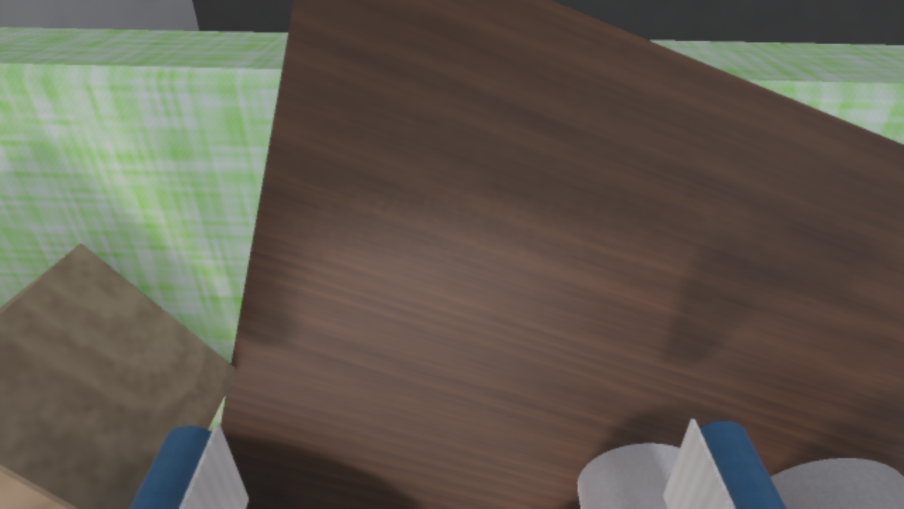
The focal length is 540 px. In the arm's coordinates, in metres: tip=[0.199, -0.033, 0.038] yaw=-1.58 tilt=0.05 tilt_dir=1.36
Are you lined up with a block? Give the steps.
Block: pixel (93, 386)
Where the gripper would land: (460, 359)
Gap right in the picture ≈ -0.061 m
Gap up in the picture ≈ 0.014 m (measured in the arm's xy plane; from this camera angle, the point appears below the landing spot)
Picture right, in the arm's axes = (cos(yaw), sin(yaw)) = (cos(-1.58), sin(-1.58)) = (-0.009, -1.000)
Picture up, in the arm's axes = (-sin(yaw), cos(yaw)) = (1.000, -0.009)
Move = gap right * picture right + gap up * picture up = -0.061 * (-0.009, -1.000) + 0.014 * (1.000, -0.009) = (0.015, 0.061) m
New position = tip + move = (0.199, -0.033) + (0.015, 0.061) = (0.214, 0.028) m
Length of the move = sqrt(0.015^2 + 0.061^2) = 0.063 m
Lined up (within 0.02 m)? 0.063 >= 0.02, so no
